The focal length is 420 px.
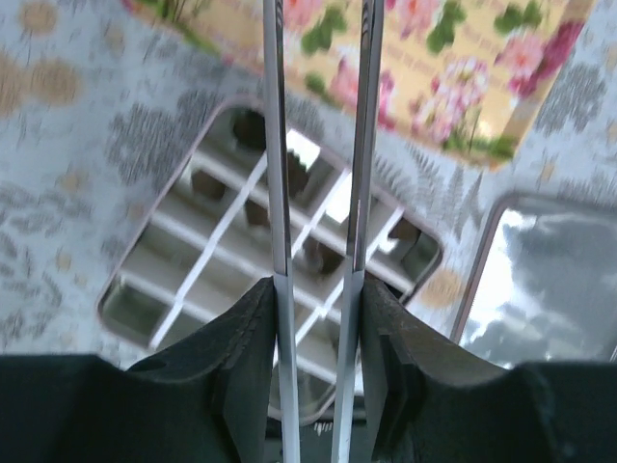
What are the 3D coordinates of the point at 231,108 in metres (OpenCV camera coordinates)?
(-0.045, -0.073, 0.248)

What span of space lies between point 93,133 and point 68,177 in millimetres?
38

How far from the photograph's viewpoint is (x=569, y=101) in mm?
316

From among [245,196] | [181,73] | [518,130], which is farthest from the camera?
[518,130]

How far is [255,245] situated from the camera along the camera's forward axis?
0.280 meters

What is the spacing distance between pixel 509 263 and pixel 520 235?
2.6 centimetres

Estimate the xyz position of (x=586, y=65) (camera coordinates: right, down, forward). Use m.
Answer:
(0.215, -0.128, 0.308)

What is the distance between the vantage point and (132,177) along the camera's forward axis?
306 mm

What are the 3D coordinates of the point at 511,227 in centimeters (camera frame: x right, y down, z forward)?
(17.3, -0.4, 34.4)

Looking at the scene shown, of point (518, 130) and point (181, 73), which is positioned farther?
point (518, 130)

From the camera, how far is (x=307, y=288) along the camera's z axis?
0.291m

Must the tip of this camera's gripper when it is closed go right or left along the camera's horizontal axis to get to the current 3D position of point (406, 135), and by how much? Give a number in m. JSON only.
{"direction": "right", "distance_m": 0.069}

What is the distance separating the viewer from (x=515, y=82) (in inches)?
11.96

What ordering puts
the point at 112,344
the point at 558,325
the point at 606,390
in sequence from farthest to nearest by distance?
the point at 558,325 → the point at 112,344 → the point at 606,390

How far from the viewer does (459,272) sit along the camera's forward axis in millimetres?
354

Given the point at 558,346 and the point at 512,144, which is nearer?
the point at 512,144

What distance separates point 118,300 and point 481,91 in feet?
0.975

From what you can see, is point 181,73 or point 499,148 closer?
point 181,73

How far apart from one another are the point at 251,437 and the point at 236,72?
25.2 centimetres

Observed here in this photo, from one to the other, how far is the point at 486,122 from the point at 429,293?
0.489 feet

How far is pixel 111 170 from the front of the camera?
303mm

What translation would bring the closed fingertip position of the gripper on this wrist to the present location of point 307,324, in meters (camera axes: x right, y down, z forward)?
(-0.006, 0.047, 0.150)

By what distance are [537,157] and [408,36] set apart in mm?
145

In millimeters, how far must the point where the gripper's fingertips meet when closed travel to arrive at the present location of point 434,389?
96

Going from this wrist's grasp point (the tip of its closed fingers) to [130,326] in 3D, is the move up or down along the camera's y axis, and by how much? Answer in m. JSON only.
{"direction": "down", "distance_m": 0.044}

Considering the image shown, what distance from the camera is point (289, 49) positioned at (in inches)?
11.18

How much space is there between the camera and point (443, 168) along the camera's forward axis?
0.324 metres
